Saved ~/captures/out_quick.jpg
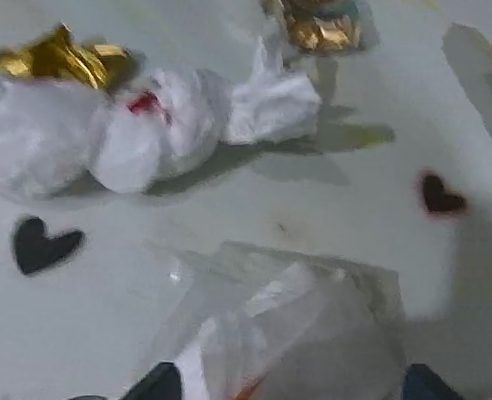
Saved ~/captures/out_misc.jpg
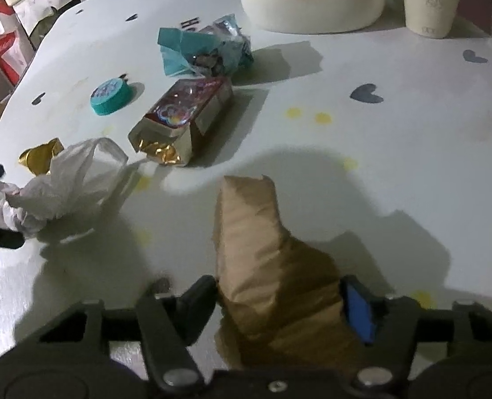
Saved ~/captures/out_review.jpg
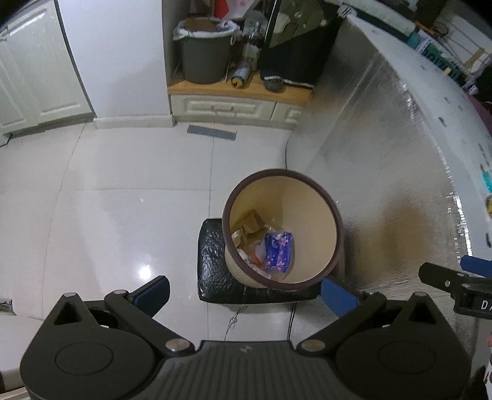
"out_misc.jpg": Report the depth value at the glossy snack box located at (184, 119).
Its depth is about 25.6 centimeters.
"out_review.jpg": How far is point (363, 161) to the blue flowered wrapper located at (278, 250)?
Looks like 32.7 centimeters.
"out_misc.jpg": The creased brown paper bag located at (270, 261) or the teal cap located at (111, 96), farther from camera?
The teal cap is the more distant one.
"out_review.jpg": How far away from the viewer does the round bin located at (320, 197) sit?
About 48.3 centimeters from the camera.
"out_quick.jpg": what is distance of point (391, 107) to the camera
It's roughly 31.1 centimeters from the lens.
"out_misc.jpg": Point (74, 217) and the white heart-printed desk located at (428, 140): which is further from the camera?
Point (74, 217) sits farther back.
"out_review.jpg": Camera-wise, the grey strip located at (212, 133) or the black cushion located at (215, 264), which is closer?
Should be the black cushion.
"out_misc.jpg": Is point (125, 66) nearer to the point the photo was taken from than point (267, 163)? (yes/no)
no
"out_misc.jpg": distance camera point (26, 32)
Depth: 82.5 centimeters.
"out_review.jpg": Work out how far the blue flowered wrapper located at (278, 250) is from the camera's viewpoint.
Its depth is about 62.4 centimeters.
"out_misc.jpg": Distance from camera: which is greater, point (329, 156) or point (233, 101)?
It would be point (233, 101).
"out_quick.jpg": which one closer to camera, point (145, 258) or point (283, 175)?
I'd say point (145, 258).
